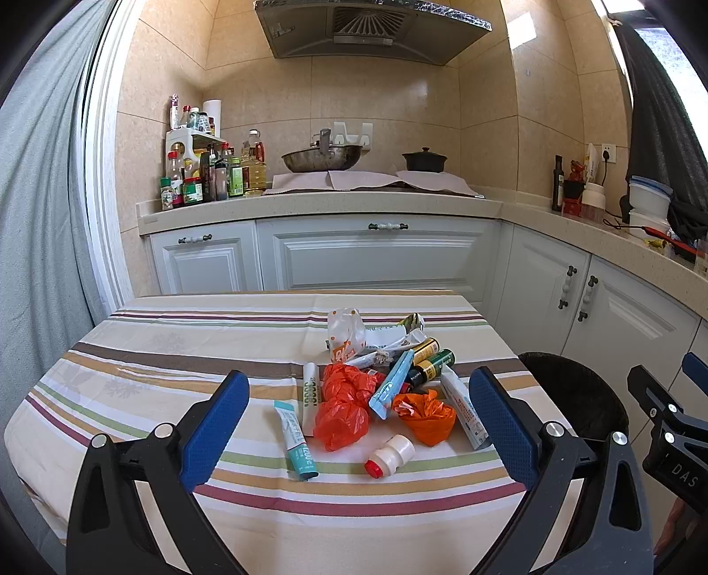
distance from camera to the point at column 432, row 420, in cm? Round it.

Around 21cm

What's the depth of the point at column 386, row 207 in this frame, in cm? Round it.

Around 75cm

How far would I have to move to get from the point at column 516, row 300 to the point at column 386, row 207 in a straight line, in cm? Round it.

Around 52cm

